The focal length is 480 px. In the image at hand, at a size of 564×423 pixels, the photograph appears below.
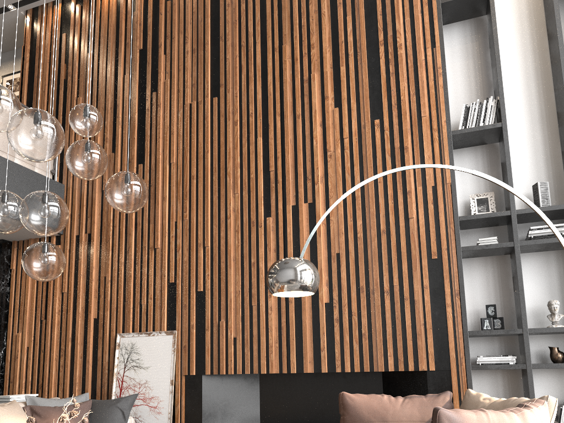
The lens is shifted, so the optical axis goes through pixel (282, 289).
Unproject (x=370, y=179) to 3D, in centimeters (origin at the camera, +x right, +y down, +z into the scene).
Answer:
(56, -70, 303)

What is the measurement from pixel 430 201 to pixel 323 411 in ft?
7.35

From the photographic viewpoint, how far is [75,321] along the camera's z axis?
5395 millimetres

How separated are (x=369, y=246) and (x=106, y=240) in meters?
2.94

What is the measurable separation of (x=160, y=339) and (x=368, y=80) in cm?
327

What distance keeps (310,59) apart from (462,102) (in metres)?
1.57

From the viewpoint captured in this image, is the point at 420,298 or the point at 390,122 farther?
the point at 390,122

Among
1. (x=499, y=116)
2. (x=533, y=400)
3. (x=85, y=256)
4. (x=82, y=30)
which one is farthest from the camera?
(x=82, y=30)

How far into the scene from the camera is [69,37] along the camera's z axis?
605cm

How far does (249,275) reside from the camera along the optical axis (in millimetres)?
4753

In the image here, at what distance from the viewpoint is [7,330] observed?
5687mm

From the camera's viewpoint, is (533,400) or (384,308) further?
(384,308)

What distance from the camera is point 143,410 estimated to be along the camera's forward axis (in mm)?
4827

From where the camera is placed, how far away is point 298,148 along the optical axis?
4.73m

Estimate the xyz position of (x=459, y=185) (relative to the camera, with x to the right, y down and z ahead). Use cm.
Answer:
(172, -101, 467)

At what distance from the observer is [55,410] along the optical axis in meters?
4.30

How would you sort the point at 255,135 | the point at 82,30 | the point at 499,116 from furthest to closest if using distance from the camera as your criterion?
1. the point at 82,30
2. the point at 255,135
3. the point at 499,116

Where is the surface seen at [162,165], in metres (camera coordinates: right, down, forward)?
(-1.31, -1.36, 5.28)

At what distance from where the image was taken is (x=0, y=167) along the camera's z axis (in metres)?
4.88

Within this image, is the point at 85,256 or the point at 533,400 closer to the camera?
the point at 533,400

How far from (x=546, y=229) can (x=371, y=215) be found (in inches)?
58.1

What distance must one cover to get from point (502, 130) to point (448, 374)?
2226 mm

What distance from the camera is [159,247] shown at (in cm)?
513
